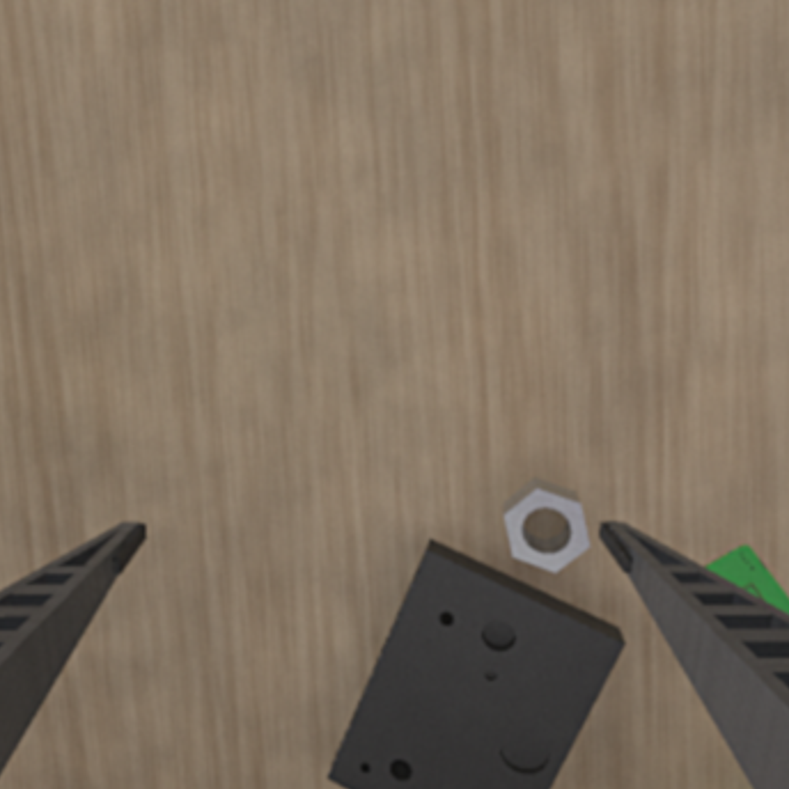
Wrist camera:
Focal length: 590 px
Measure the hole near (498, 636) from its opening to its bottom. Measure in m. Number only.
0.006
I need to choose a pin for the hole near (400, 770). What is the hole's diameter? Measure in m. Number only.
0.013
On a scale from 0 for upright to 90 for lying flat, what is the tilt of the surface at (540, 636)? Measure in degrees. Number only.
90
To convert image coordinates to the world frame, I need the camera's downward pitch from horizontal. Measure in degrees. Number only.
77
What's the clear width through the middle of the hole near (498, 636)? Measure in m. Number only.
0.018
